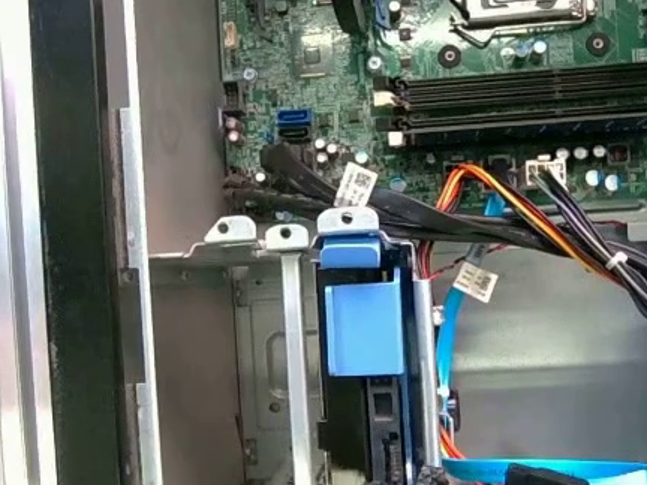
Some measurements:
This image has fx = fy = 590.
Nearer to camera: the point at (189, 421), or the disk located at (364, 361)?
The disk located at (364, 361) is nearer.
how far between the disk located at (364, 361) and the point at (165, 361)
~98 millimetres
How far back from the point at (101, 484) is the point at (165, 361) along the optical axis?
The point at (165, 361) sits 72 millimetres further back.
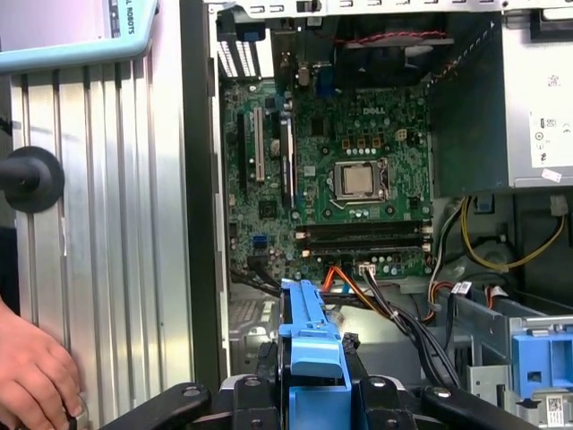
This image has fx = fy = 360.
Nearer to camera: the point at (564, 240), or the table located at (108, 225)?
The point at (564, 240) is nearer.
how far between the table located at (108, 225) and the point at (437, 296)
~407 millimetres
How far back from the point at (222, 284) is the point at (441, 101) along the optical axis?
The point at (441, 101) sits 128 millimetres further back.
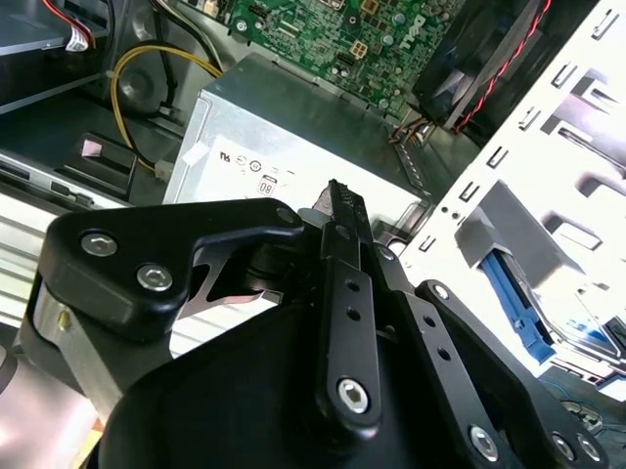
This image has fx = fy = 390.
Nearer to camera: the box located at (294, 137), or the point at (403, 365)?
The point at (403, 365) is nearer.
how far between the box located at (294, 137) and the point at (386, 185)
~57 millimetres
